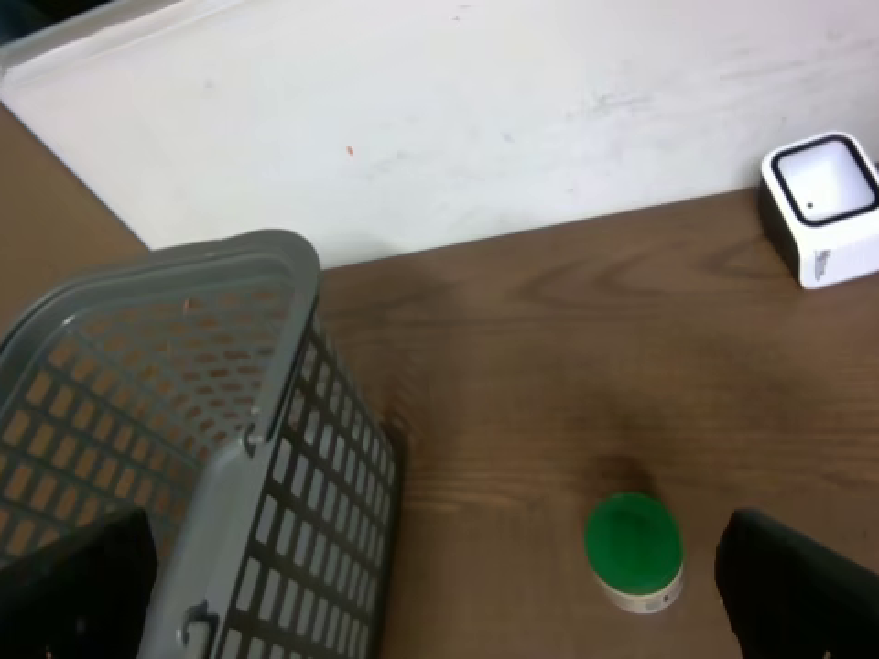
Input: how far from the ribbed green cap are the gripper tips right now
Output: My estimate: 0.365 metres.
